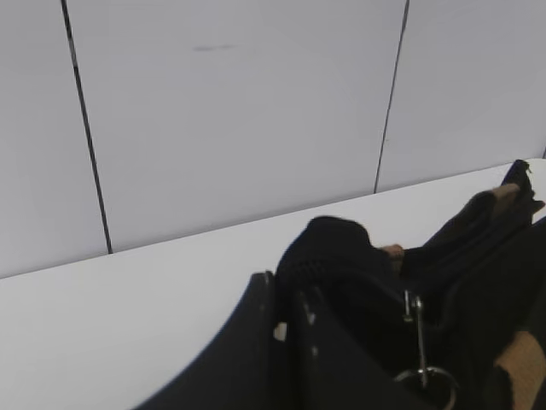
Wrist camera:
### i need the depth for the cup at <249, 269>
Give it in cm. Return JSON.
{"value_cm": null}

### Point to the pale grey panelled wall, then give the depth in cm. Return JSON.
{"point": [240, 112], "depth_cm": 53.0}

### Identify the one closer to the camera: the spot at pixel <177, 307> or the spot at pixel <352, 68>. Return JSON.
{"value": "spot at pixel <177, 307>"}

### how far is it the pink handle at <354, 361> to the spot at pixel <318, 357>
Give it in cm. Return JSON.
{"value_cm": null}

